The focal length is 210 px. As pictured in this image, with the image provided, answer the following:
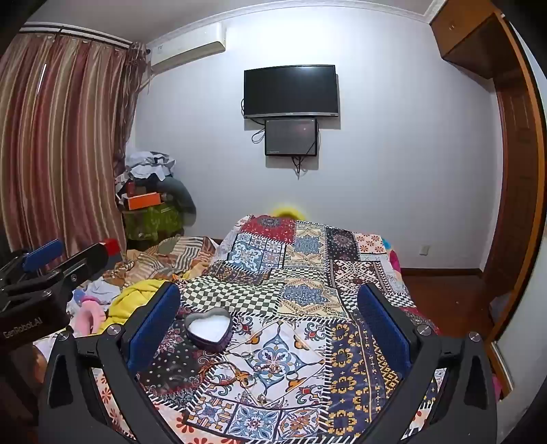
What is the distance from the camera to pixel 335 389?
0.741ft

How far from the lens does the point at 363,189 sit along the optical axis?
4.924 feet

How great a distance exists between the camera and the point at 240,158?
1683 mm

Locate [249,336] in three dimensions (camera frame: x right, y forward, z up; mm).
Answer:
(-33, 386, -225)

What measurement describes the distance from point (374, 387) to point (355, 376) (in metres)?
0.040

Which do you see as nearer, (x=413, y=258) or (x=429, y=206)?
(x=429, y=206)

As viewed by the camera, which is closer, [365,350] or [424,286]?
[365,350]

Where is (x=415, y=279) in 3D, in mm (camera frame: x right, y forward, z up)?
(1358, 1523, -486)

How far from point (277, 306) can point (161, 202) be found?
1.540 meters

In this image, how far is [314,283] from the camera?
2.022 ft

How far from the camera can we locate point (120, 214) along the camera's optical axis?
1609 millimetres

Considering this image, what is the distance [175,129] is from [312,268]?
1793 millimetres

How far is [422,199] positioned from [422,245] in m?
0.407

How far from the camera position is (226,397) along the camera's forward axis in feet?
0.817

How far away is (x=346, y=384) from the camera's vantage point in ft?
0.760

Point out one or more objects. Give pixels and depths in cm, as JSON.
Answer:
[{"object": "heart-shaped tin", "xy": [208, 330], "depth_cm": 38.0}]

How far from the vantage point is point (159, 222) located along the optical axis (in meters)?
1.630

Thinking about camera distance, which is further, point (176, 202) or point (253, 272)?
point (176, 202)
